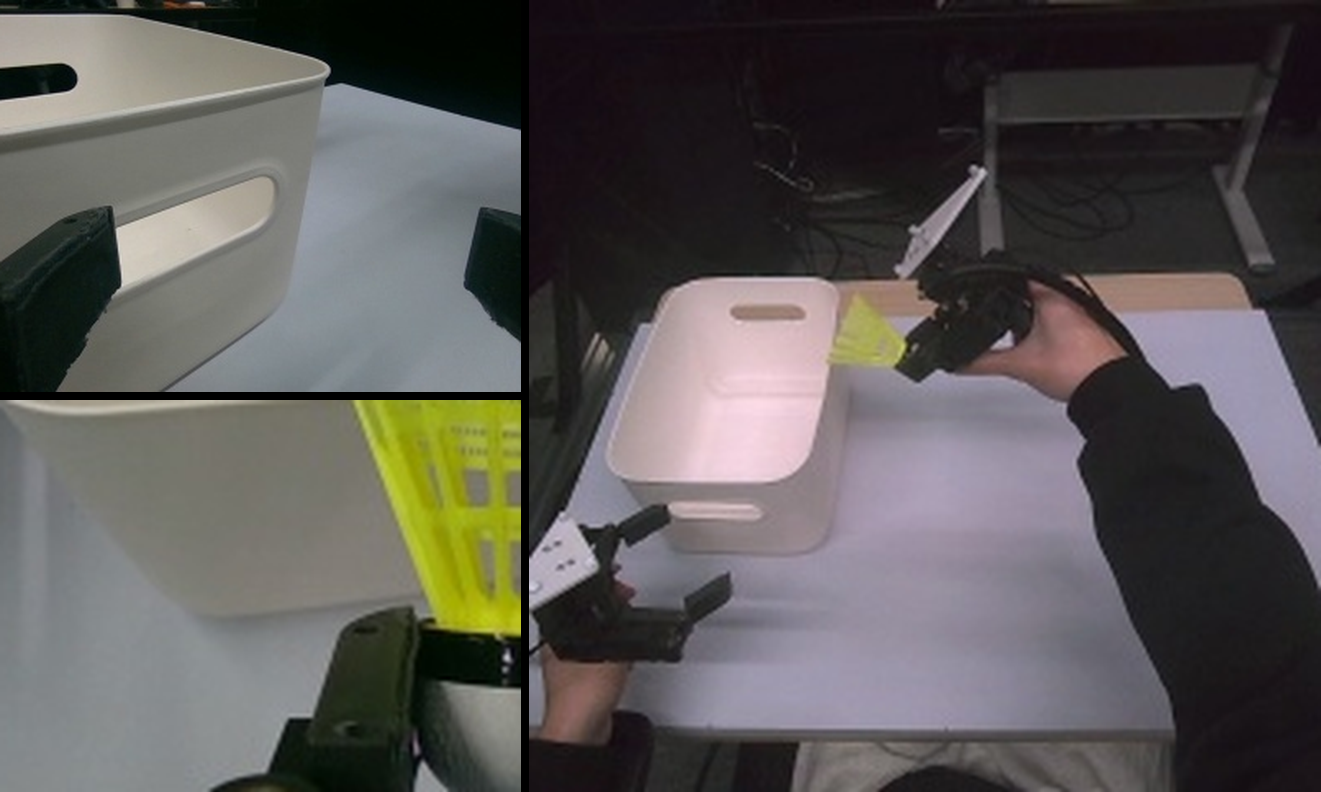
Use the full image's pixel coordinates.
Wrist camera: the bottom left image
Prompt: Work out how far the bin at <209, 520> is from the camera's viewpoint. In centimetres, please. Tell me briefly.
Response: The distance from the camera to the bin at <209, 520> is 22.7 centimetres.

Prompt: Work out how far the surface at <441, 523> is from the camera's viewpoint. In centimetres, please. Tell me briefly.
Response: The distance from the camera to the surface at <441, 523> is 8.7 centimetres.

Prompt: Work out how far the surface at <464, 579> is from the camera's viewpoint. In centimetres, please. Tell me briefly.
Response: The distance from the camera to the surface at <464, 579> is 8.7 centimetres.

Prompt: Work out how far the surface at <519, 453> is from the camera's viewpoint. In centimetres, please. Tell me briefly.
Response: The distance from the camera to the surface at <519, 453> is 7.8 centimetres.

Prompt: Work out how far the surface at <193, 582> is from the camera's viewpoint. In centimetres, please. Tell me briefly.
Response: The distance from the camera to the surface at <193, 582> is 27.2 centimetres.

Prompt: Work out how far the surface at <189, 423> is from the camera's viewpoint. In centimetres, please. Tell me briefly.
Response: The distance from the camera to the surface at <189, 423> is 18.0 centimetres.

